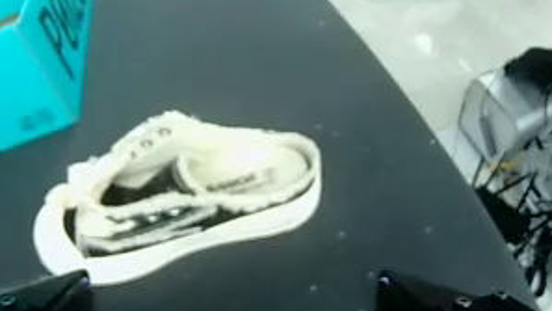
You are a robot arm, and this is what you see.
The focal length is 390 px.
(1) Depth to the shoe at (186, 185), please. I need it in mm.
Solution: Approximately 305 millimetres.
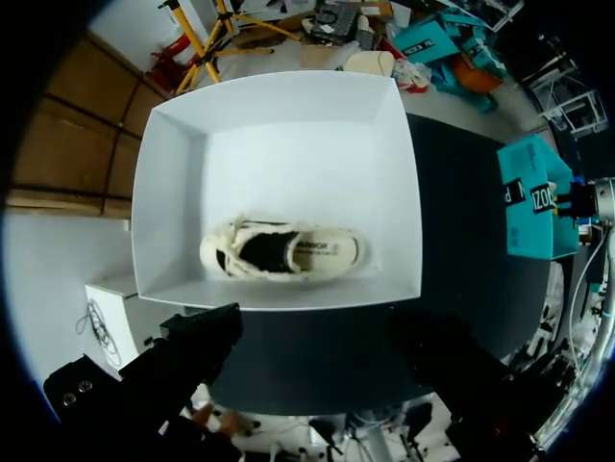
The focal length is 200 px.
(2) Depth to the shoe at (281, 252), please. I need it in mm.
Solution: Approximately 275 millimetres.
